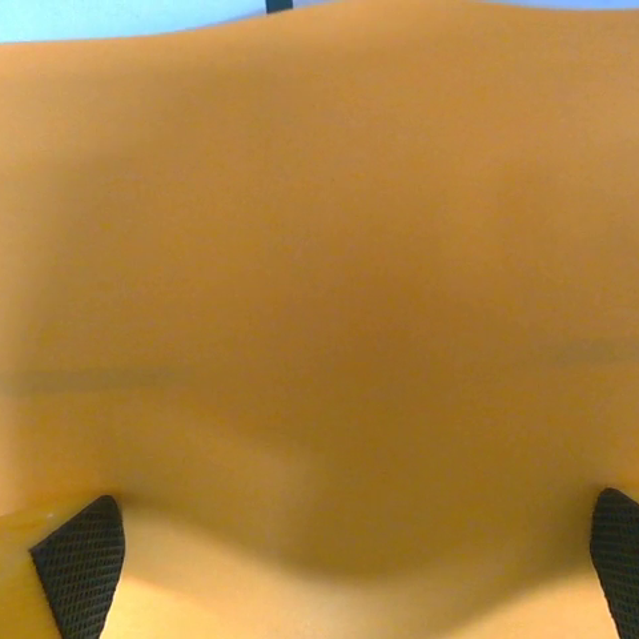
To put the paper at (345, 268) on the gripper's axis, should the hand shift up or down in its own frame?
up
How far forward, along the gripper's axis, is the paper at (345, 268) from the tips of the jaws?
1.0 cm
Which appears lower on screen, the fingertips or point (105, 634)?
point (105, 634)
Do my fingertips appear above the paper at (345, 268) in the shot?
no
